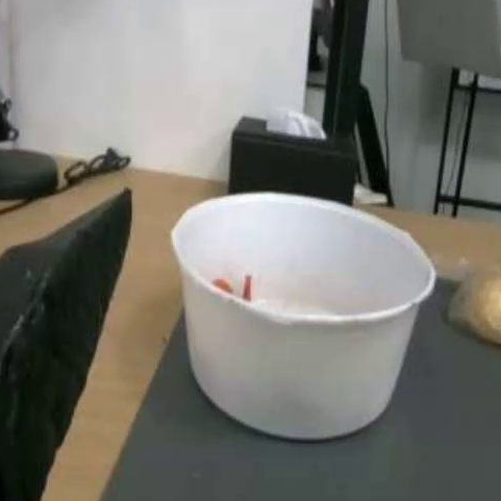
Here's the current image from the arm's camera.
(1) Across, is the white round bowl at (302, 362) bigger than 5 inches? Write 1 for yes and 0 for no.
Solution: 1
